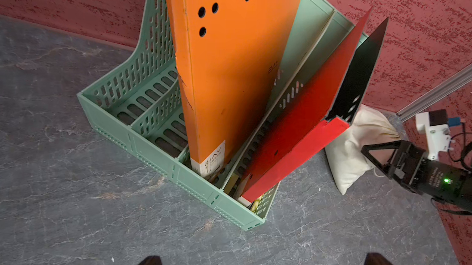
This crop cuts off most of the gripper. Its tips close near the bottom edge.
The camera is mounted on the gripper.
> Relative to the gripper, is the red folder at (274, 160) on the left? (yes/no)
No
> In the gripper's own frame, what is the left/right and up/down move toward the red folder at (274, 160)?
1.3 cm right; 3.1 cm down
